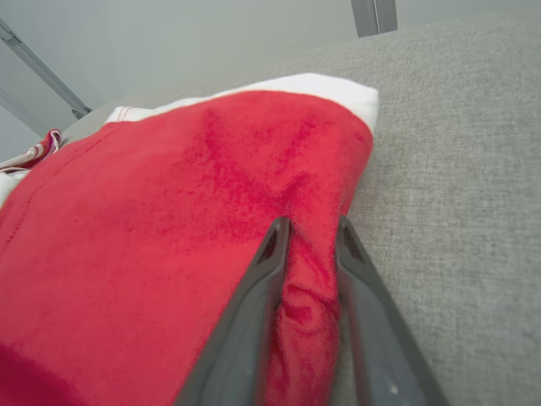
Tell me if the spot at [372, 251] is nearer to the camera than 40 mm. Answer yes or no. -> no
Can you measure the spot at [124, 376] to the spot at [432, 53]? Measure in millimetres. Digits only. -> 217
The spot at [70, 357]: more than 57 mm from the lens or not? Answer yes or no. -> yes
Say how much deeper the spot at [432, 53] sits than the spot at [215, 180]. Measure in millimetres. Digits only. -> 53
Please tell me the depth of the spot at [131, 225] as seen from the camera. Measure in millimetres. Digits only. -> 109
